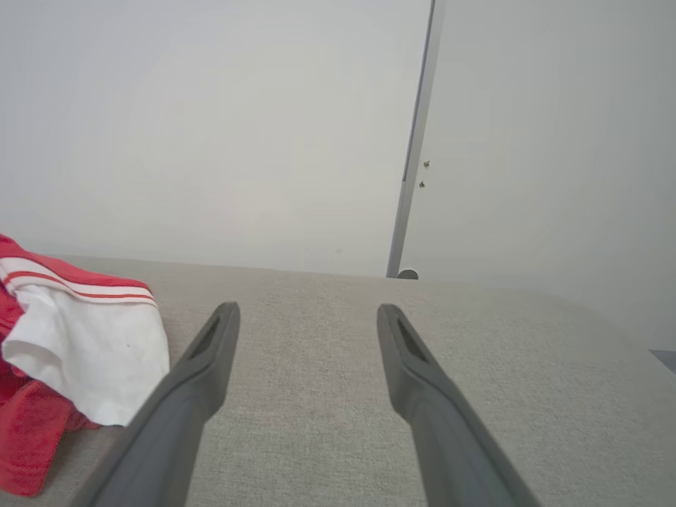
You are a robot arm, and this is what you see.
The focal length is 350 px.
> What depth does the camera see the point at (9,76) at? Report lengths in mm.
488mm
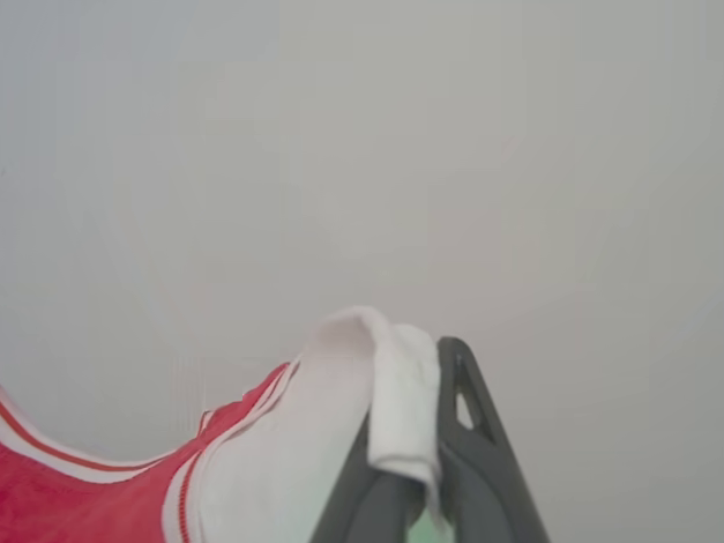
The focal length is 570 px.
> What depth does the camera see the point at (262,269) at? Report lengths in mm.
507mm
